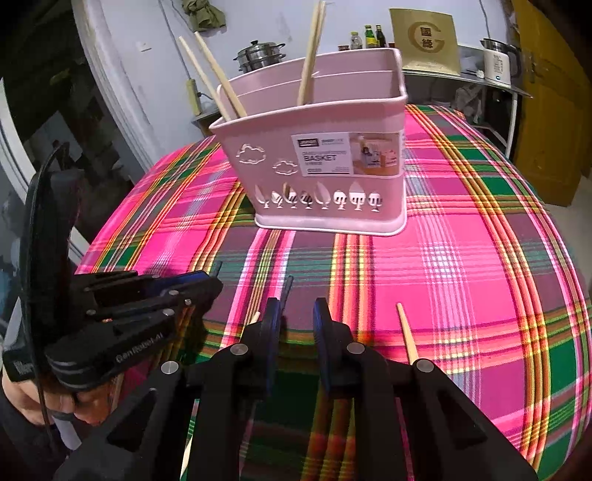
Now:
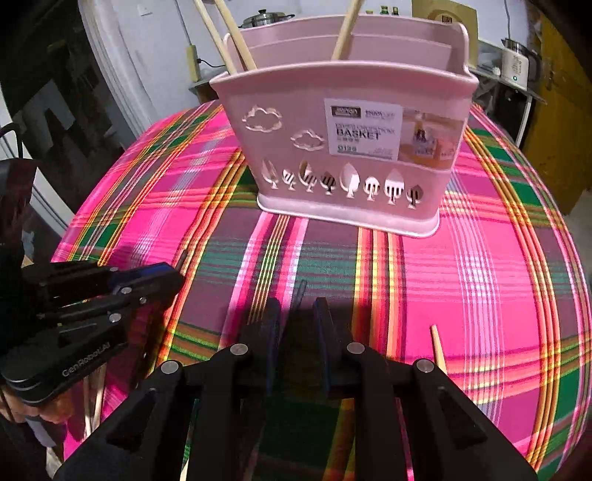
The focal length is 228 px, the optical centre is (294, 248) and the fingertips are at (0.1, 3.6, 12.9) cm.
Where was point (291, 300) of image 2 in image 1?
[281, 292]
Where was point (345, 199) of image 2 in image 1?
[322, 211]
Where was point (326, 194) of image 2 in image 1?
[306, 209]
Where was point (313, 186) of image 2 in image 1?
[296, 203]
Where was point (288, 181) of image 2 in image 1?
[276, 201]
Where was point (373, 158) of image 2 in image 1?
[336, 175]
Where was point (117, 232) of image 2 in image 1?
[137, 253]
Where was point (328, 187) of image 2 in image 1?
[307, 203]
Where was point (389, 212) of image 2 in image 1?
[358, 218]
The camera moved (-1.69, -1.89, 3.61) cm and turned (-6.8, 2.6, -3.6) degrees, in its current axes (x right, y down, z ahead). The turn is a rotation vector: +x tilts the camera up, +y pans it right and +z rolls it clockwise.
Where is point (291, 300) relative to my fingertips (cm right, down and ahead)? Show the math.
In image 1: (281, 292)
Lens distortion: small
Corrected for the turn = (281, 292) rotated by (6.8, -2.6, 3.6) degrees = (269, 263)
Disparity in y = 263 - 300 = -37 px
Pixels from centre = 263 - 248 = 15 px
Depth = (focal length × move down - pixels from centre × move ahead) / disparity = (228 × (-1.89) - 15 × 3.61) / (-37) = (-430.92 - 54.15) / (-37) = -485.07 / (-37) = 13.1 cm
Right of the camera = (x - centre x) × depth / focal length = (291 - 294) × 13.1 / 228 = -0.2 cm
Down from the camera = (y - centre y) × depth / focal length = (300 - 248) × 13.1 / 228 = 3.0 cm
Offset = (right, down, depth) - fingertips = (-0.2, 3.0, 13.1) - (0.1, 3.6, 12.9) = (-0.3, -0.6, 0.2) cm
Would the fingertips close on that exact spot? yes
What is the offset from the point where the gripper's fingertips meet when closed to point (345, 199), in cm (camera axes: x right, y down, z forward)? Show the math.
In image 1: (322, 211)
Lens distortion: small
Corrected for the turn = (322, 211) rotated by (6.8, -2.6, 3.6) degrees = (315, 184)
Disparity in x = 315 - 345 = -30 px
Pixels from centre = 315 - 294 = 21 px
Depth = (focal length × move right - pixels from centre × move ahead) / disparity = (228 × (-1.69) - 21 × 3.61) / (-30) = (-385.32 - 75.81) / (-30) = -461.13 / (-30) = 15.4 cm
Right of the camera ≈ 3.6 cm
Down from the camera ≈ -3.4 cm
Offset = (right, down, depth) - fingertips = (3.6, -3.4, 15.4) - (0.1, 3.6, 12.9) = (3.5, -7.0, 2.5) cm
Would the fingertips close on that exact spot? no
